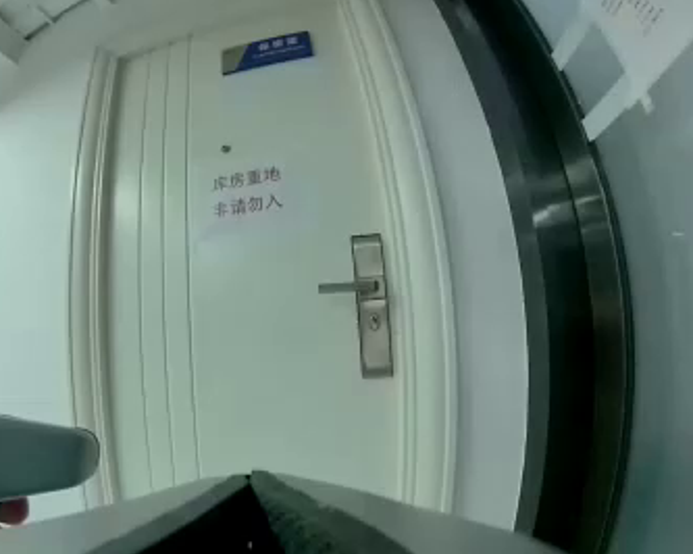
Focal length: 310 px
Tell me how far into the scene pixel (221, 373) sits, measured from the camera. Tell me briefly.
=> Along the camera's viewing axis, pixel (221, 373) is 73.1 centimeters out.
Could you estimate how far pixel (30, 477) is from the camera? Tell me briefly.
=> Pixel (30, 477) appears at a camera distance of 6.6 centimeters.
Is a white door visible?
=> yes
